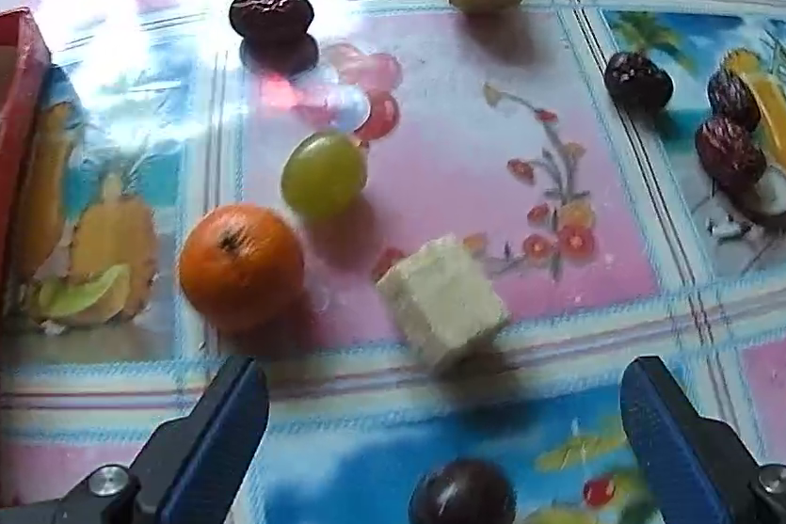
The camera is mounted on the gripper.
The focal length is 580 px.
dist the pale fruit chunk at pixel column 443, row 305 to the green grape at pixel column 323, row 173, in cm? They're about 5.1 cm apart.
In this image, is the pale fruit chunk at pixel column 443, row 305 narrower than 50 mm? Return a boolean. true
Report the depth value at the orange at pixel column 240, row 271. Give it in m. That's 0.134 m.
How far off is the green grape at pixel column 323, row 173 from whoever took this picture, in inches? Estimated at 6.2 in.
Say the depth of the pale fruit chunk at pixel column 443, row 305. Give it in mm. Around 135 mm.
